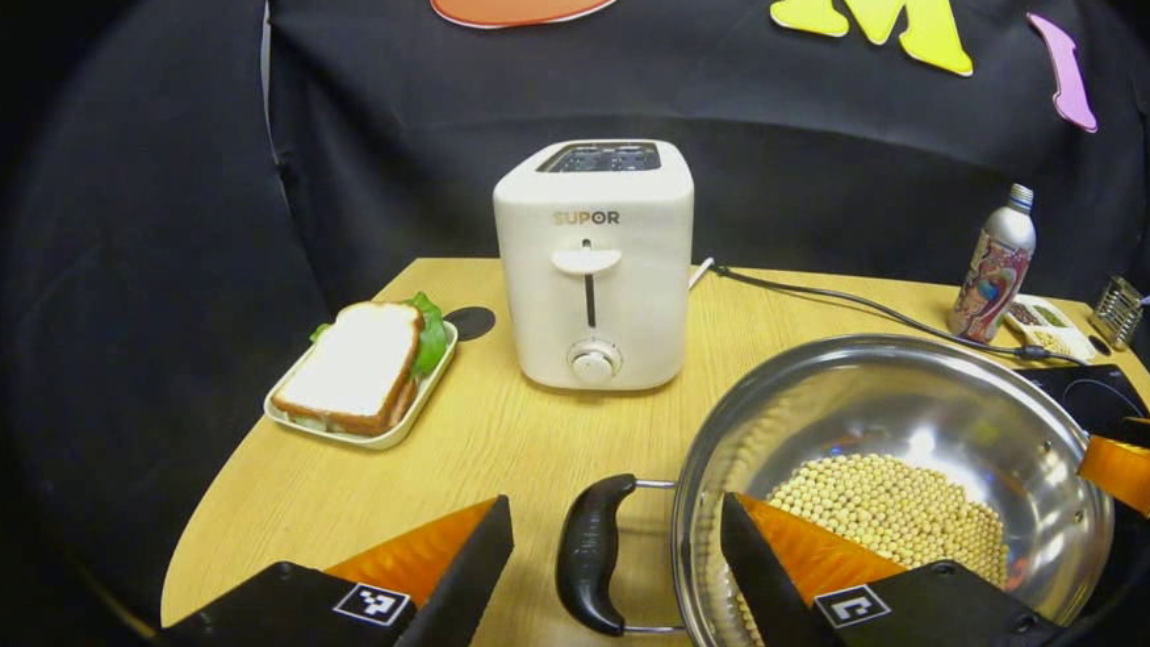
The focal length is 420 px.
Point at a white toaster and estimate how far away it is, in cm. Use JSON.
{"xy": [594, 201], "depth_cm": 20.8}
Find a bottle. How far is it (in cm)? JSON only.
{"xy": [974, 317], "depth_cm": 31.7}
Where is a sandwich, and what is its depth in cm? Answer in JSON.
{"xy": [348, 389], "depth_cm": 23.0}
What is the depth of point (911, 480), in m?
0.199
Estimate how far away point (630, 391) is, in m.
0.291
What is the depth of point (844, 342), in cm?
22.2
